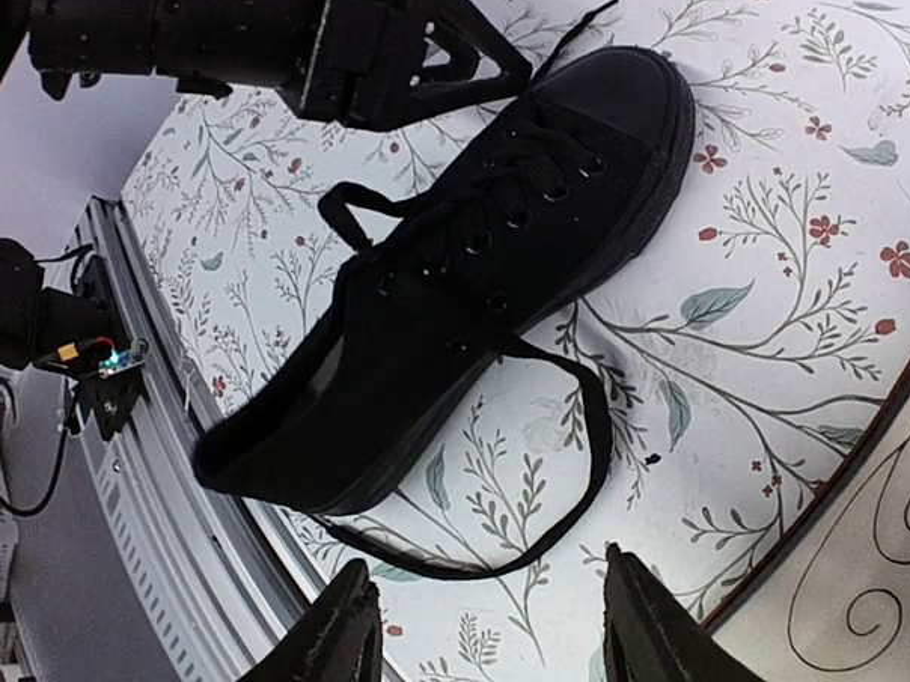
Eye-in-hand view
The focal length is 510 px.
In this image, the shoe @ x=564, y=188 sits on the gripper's right.
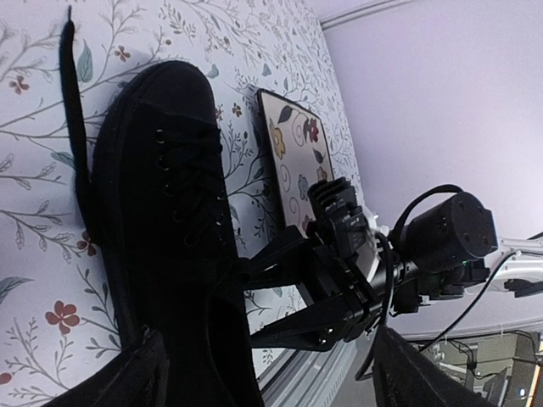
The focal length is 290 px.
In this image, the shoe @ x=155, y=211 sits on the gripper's left.
